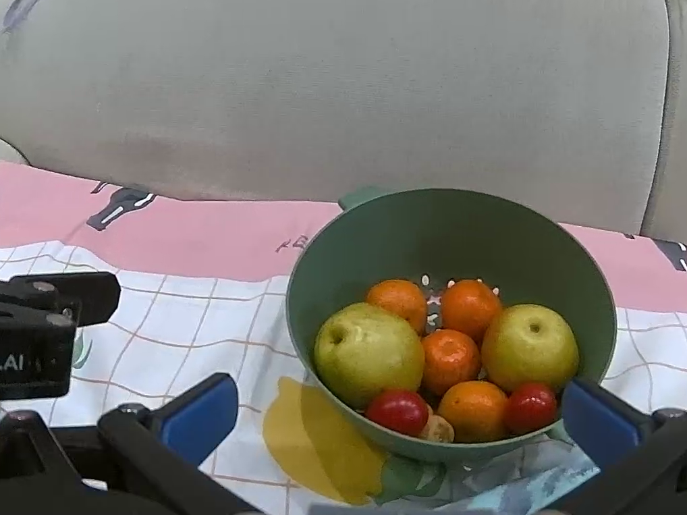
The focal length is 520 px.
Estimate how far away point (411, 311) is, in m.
0.341
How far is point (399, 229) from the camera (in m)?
0.369
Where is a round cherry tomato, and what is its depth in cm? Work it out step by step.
Position in the image: (396, 410)
Endpoints: (373, 398), (427, 420)
Apparent size = √((427 - 373)² + (420 - 398)²) = 58 px
Physical size ≈ 3.1 cm
Depth = focal length · physical size / apparent size = 520 · 3.1 / 58 = 27.8 cm
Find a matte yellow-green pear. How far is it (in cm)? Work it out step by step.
Position in the image: (366, 351)
Endpoints: (316, 371), (417, 335)
Apparent size = √((417 - 316)² + (371 - 335)²) = 107 px
Physical size ≈ 6.1 cm
Depth = focal length · physical size / apparent size = 520 · 6.1 / 107 = 29.6 cm
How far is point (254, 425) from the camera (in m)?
0.296
